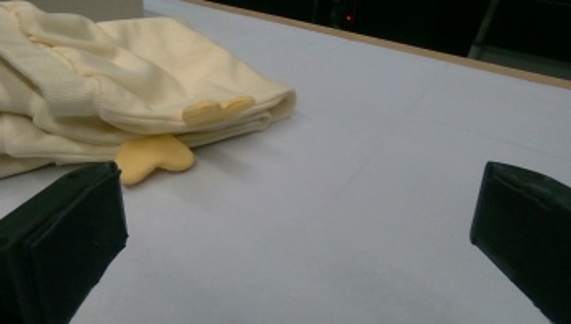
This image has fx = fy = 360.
Input: What depth would a depth sensor at the camera report for point column 488, row 103?
Output: The camera is 0.329 m from point column 488, row 103.
Input: I want the depth gap: how far behind point column 296, row 300 is point column 118, row 92?
Output: Estimated 0.050 m.
Input: Q: distance between point column 296, row 300 and point column 357, row 23?
Output: It's about 2.055 m.
Input: Between point column 350, row 69 and point column 134, row 95, what's closest to the camera?
Output: Closer: point column 134, row 95
Input: depth of point column 357, row 30
Output: That's 1.992 m.
Input: Next, the distance between point column 118, row 92 and point column 357, row 30.
Output: 1.981 m
